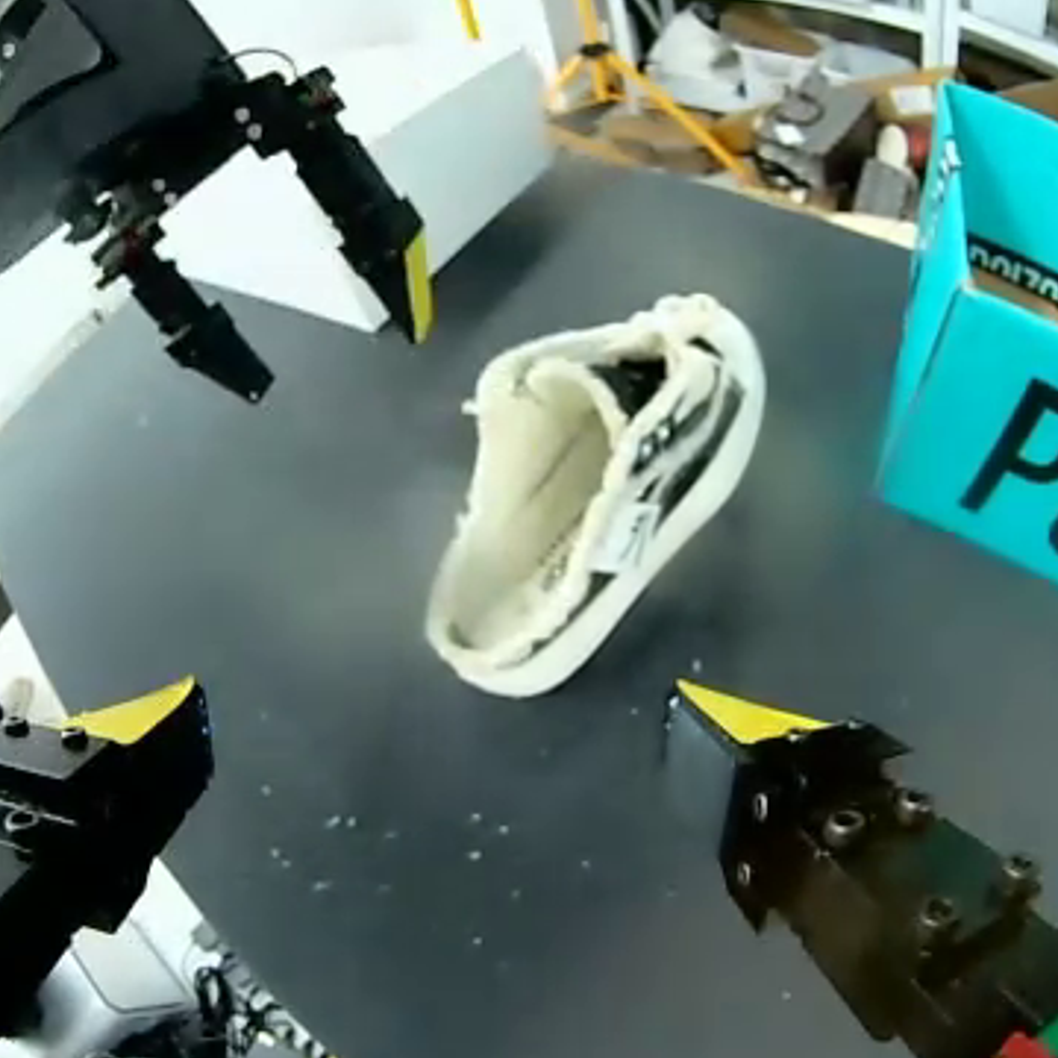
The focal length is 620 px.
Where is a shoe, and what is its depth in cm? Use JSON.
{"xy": [618, 433], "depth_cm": 25.1}
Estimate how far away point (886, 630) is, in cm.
25.1
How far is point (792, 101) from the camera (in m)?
1.32
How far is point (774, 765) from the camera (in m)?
0.07
